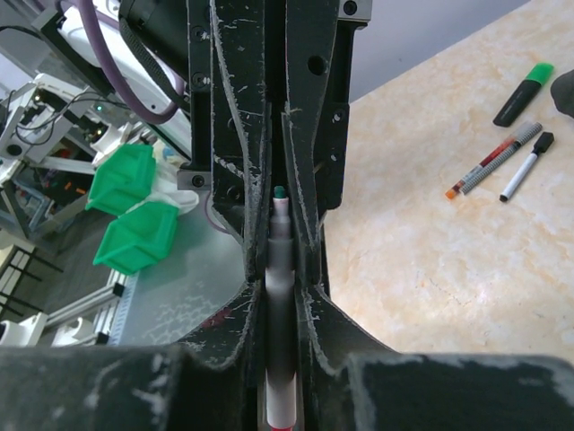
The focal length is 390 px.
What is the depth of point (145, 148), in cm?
88.1
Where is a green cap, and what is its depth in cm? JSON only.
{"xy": [541, 74], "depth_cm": 52.8}
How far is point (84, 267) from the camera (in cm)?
300.3
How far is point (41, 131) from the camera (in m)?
0.748
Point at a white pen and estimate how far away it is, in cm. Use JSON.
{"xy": [543, 143], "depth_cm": 47.0}
